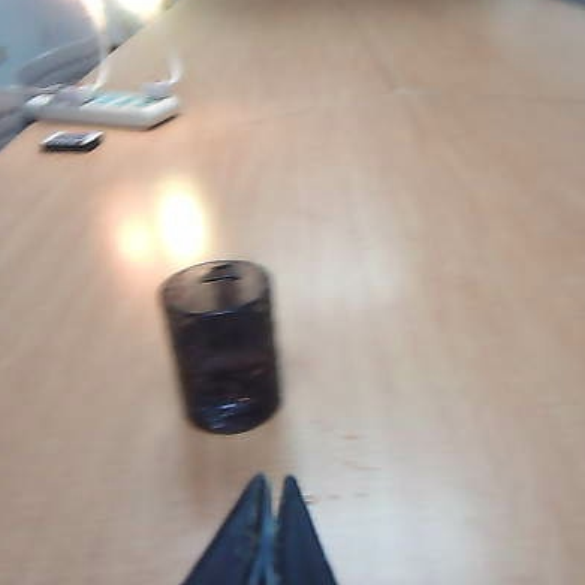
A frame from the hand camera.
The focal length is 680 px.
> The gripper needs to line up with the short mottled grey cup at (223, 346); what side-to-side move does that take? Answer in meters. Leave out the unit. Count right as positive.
-0.066
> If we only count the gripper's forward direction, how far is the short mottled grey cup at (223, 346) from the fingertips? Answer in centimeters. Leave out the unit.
27.2
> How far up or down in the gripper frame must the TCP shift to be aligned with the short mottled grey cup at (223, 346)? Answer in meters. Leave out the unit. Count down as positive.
0.217
